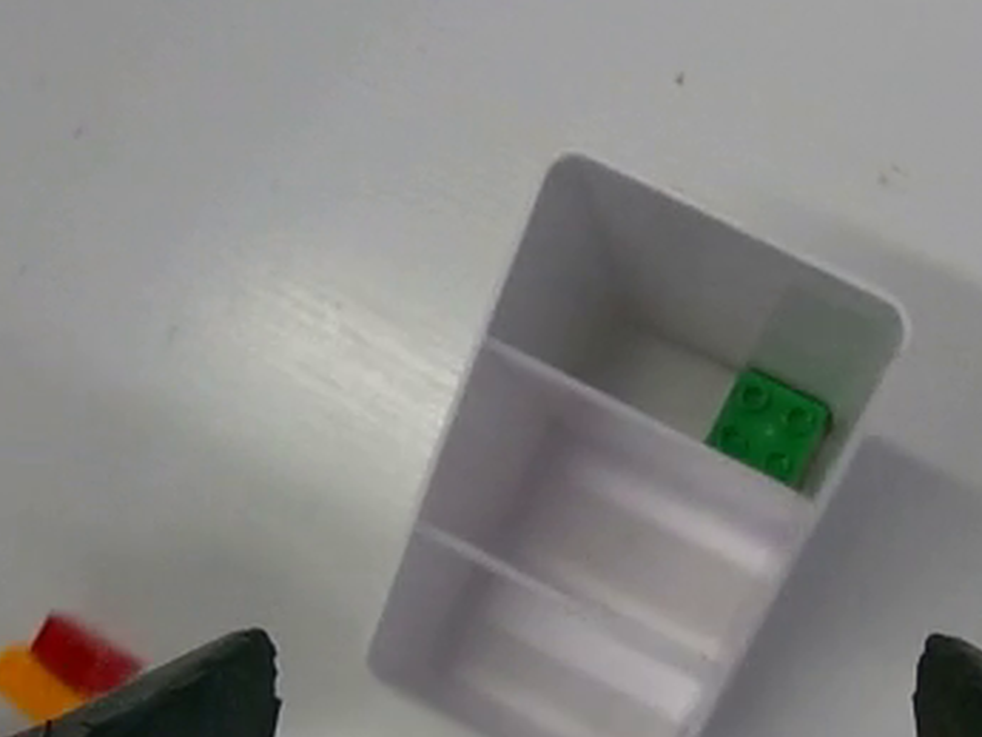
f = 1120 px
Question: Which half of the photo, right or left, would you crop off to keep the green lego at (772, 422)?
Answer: Left

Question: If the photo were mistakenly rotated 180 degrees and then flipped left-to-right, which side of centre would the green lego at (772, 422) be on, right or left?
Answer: Right

